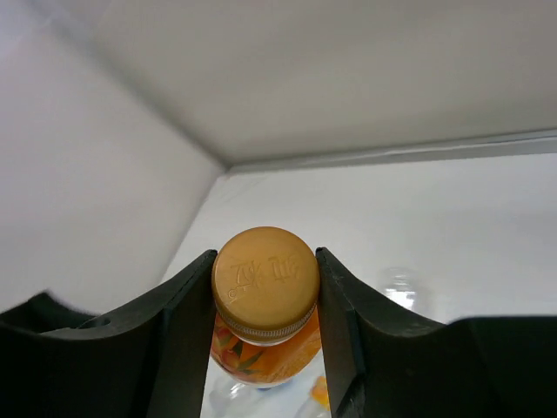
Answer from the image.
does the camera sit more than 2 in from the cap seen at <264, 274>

yep

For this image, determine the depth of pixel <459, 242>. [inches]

It's about 18.0 in away.

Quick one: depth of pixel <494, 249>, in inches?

It's 16.7 in away.

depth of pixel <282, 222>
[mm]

714 mm, roughly.

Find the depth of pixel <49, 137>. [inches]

Looks like 29.8 in.

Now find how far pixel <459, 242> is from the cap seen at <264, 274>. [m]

Close to 0.417 m.

